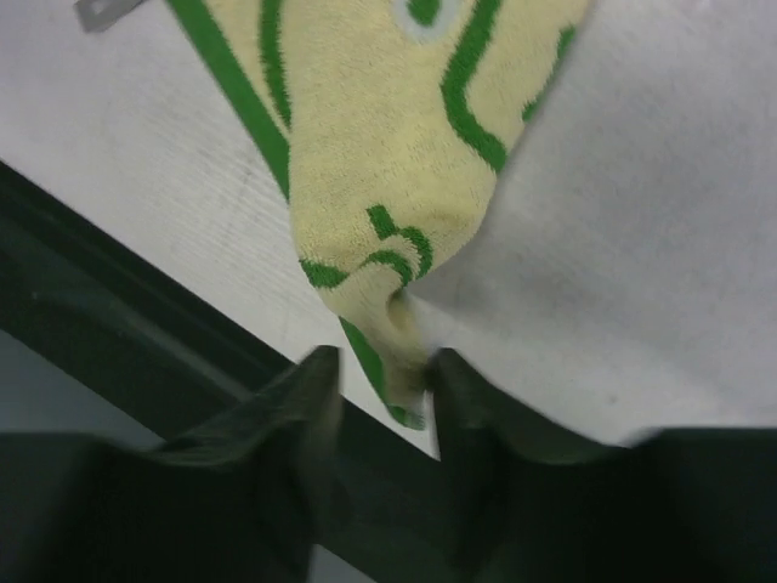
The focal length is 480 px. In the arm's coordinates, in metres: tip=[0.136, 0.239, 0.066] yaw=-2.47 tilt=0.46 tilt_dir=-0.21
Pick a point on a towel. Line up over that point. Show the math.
Towel: pixel (384, 109)
Spot straight below the gripper: (376, 349)
Gap right in the image ≈ -0.012 m
Gap up in the image ≈ 0.063 m
Image right, in the arm's axes = (cos(yaw), sin(yaw)) = (cos(-2.47), sin(-2.47)) = (-0.783, -0.622)
Image up, in the arm's axes = (-sin(yaw), cos(yaw)) = (0.622, -0.783)
Move = gap right × image right + gap up × image up = -0.012 × (-0.783, -0.622) + 0.063 × (0.622, -0.783) = (0.049, -0.042) m
Target = tip + move = (0.136, 0.239) + (0.049, -0.042) = (0.185, 0.197) m
Distance to move = √(0.049² + (-0.042)²) = 0.065 m
Lined up to begin with (within 0.02 m)? 0.065 ≥ 0.02, so no
